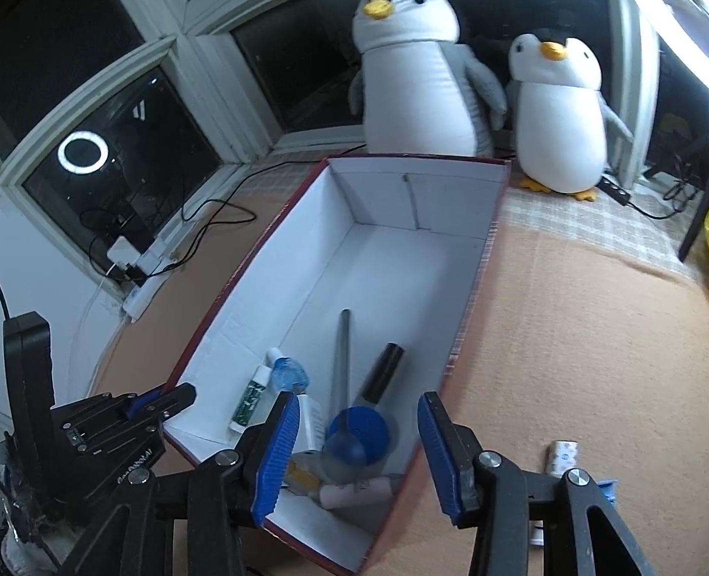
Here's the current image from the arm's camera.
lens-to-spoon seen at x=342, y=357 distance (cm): 28.1
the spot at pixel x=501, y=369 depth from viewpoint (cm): 22.9
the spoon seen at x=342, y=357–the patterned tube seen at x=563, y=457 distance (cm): 21.1
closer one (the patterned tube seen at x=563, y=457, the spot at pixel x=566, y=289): patterned tube seen at x=563, y=457
